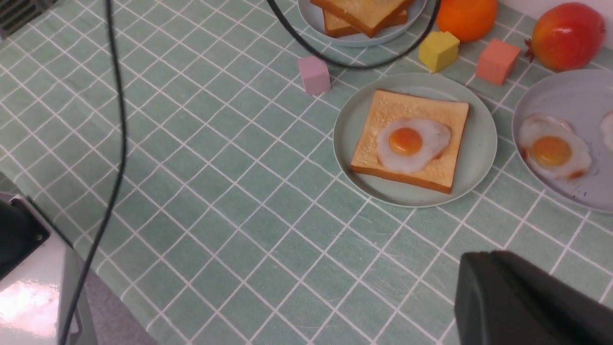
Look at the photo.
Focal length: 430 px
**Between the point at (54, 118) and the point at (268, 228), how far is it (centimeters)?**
36.7

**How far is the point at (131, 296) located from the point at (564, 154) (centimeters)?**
50.4

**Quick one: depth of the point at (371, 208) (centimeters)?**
49.5

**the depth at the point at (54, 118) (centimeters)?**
61.8

